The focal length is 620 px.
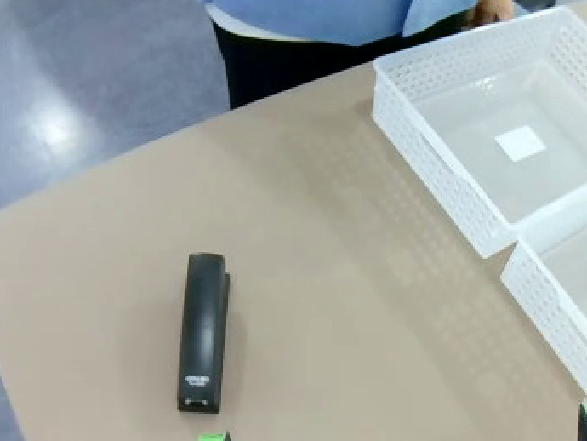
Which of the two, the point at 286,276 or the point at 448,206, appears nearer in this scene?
the point at 286,276

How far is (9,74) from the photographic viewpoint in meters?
1.875

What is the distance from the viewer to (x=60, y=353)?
474mm

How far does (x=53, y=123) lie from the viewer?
176.9cm

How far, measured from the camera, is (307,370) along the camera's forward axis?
48.4 centimetres

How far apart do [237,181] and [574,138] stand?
37.8cm

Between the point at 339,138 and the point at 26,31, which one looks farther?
the point at 26,31

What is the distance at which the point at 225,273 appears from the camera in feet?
1.560

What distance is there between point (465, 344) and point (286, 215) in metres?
0.196

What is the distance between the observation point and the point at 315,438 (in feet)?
1.492

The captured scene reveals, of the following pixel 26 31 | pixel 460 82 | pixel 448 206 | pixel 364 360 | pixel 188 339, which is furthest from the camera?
pixel 26 31

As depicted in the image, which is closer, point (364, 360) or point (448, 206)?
point (364, 360)

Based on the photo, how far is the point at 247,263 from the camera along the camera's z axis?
1.741ft

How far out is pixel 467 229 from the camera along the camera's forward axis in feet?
1.814

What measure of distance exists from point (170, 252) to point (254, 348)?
0.113 meters

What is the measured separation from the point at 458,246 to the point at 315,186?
5.70 inches

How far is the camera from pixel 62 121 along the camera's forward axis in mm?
1776

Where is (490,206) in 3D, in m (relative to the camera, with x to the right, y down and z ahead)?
(0.164, -0.013, 0.499)

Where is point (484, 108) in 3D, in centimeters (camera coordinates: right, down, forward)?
(20.8, -12.6, 65.3)

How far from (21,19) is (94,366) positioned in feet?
6.412

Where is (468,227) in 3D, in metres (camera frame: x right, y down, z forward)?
(0.160, 0.005, 0.549)

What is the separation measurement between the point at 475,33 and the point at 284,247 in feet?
1.000

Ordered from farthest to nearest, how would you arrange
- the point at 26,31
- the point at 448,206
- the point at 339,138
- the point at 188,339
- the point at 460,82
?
the point at 26,31 → the point at 460,82 → the point at 339,138 → the point at 448,206 → the point at 188,339
